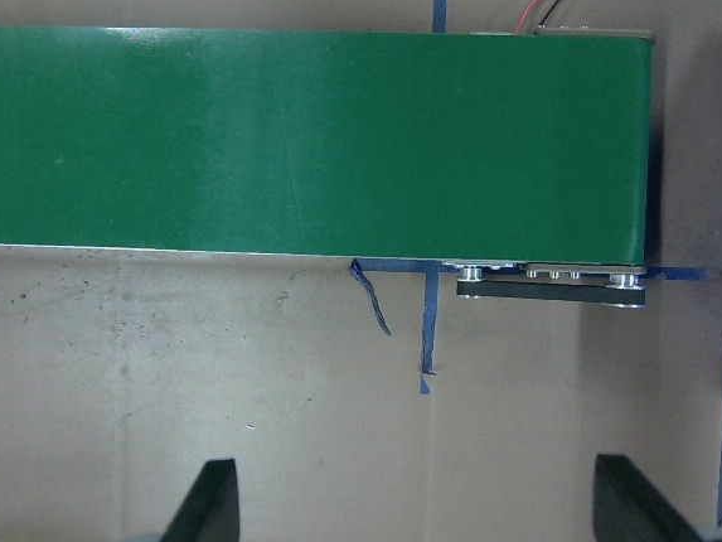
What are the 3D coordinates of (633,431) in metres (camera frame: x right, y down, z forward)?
(0.216, 0.128, 0.465)

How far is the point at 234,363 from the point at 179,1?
0.959 ft

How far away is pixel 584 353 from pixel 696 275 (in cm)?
10.6

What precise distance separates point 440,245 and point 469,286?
0.045m

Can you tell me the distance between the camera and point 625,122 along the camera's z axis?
0.383 meters

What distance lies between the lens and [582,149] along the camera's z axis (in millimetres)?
386

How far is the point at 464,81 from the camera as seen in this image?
0.386 m

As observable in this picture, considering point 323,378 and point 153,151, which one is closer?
point 153,151

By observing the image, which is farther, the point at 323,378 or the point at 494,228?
the point at 323,378

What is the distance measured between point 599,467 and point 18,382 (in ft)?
1.589

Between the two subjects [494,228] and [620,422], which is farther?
[620,422]

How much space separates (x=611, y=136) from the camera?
384 millimetres

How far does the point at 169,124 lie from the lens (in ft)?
1.304

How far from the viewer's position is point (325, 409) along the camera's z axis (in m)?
0.476

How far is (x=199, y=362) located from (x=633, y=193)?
348 mm

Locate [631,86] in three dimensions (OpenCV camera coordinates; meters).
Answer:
(0.179, -0.122, 0.381)

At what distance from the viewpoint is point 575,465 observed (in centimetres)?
46.8

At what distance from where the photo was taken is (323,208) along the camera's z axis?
1.295 feet

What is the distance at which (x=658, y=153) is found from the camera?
0.451 m

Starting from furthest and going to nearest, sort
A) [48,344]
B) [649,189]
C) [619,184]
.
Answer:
[48,344] → [649,189] → [619,184]

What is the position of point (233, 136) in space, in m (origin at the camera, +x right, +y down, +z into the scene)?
(-0.086, -0.091, 0.396)

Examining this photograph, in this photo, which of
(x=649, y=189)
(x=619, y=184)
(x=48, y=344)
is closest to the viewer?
(x=619, y=184)

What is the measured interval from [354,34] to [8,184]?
258 mm
